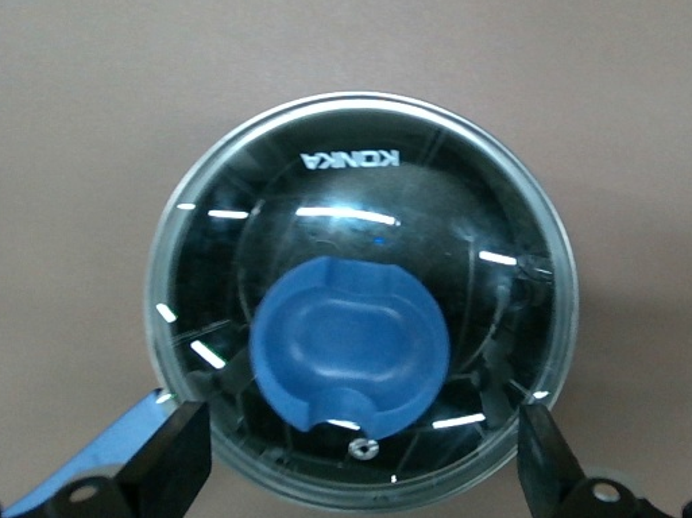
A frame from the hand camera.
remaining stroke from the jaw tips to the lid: 0.007m
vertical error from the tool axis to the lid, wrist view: up 0.037m
